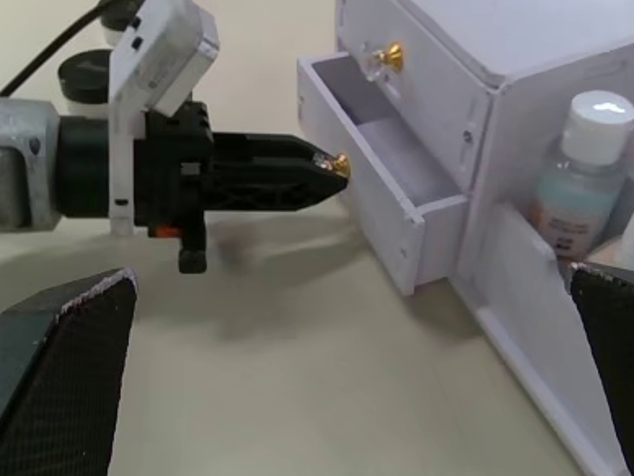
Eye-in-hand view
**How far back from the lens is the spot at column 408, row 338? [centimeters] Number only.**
30.8

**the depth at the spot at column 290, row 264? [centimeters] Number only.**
33.8

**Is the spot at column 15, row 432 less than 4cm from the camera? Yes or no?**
No

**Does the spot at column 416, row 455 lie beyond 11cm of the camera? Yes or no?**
Yes

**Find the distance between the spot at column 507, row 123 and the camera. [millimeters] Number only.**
246

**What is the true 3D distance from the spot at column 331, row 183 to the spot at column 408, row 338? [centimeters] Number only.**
8.5

